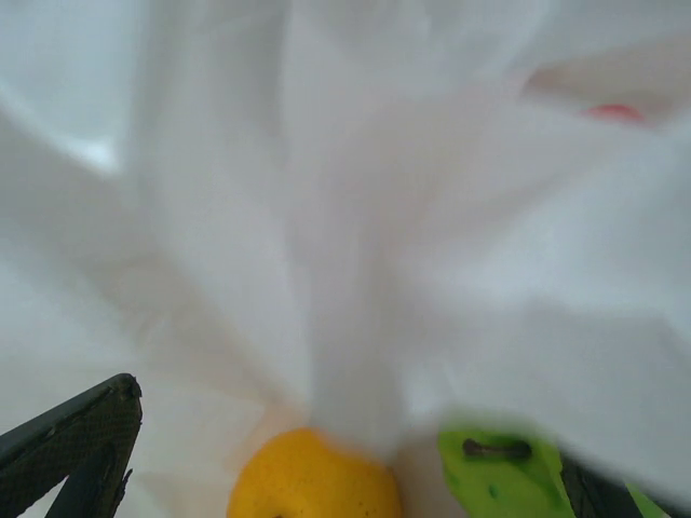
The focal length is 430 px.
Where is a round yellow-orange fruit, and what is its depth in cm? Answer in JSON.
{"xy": [300, 475], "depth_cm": 18.1}
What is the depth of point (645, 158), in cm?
18.6
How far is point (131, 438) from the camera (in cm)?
9.1
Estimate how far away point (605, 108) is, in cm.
20.2
